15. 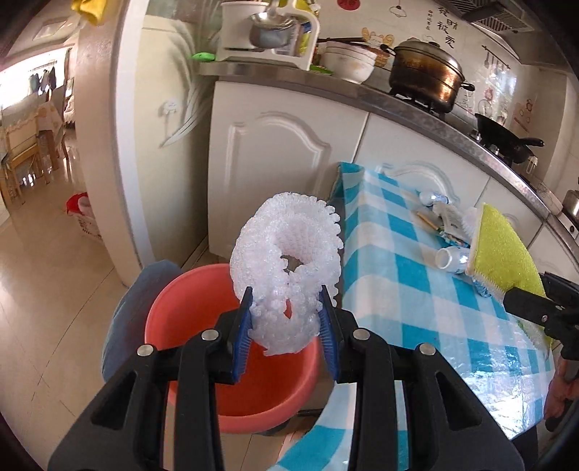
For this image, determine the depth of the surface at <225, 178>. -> Somewhere near 0.636 m.
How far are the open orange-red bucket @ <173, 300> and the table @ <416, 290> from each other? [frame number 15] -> Somewhere around 0.317 m.
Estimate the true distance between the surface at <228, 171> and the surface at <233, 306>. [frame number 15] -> Somewhere around 0.419 m.
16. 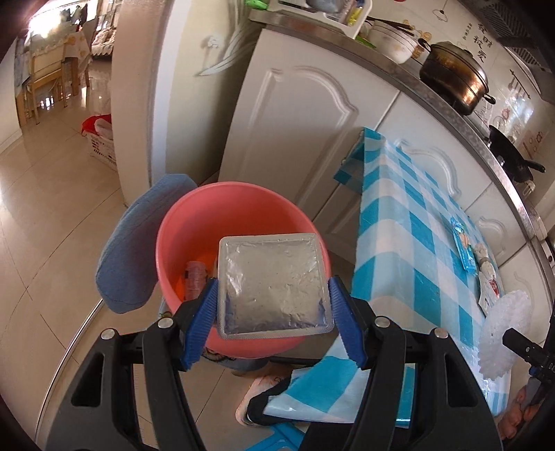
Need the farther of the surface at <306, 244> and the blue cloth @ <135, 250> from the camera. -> The more distant is the blue cloth @ <135, 250>.
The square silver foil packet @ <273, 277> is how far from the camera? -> 0.118 m, roughly.
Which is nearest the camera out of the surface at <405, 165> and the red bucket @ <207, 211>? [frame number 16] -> The red bucket @ <207, 211>, by the look of it.
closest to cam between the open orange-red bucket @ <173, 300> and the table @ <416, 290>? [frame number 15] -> The table is the nearer one.
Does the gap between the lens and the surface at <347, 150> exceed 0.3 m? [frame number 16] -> yes
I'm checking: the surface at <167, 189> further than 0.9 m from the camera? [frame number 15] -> no
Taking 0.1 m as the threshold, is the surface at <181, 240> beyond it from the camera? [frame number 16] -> yes
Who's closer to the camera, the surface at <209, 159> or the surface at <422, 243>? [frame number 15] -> The surface at <422, 243>, by the look of it.
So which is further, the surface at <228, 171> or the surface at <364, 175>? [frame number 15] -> That would be the surface at <228, 171>.
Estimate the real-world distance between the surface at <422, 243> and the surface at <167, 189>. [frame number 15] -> Best guess: 0.660 m.
